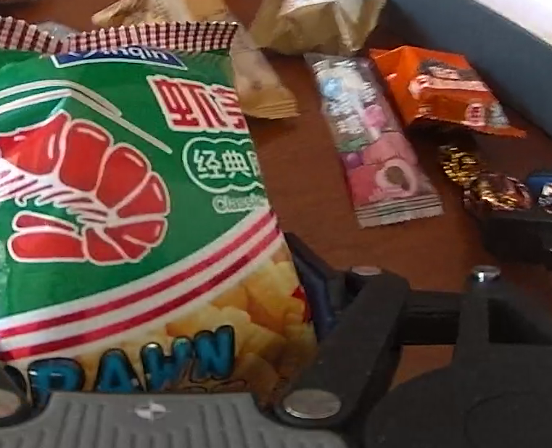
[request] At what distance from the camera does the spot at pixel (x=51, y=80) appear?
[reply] 84 millimetres or so.
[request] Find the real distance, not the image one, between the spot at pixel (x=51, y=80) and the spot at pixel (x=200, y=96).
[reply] I'd say 29 millimetres.
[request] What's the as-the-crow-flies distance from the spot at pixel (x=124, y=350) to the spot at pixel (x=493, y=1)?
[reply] The distance is about 348 millimetres.
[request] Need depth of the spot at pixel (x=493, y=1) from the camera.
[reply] Approximately 330 millimetres.
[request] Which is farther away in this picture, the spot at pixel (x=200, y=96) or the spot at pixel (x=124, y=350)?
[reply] Looks like the spot at pixel (x=200, y=96).
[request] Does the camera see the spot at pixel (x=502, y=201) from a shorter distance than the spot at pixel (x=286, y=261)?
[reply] no
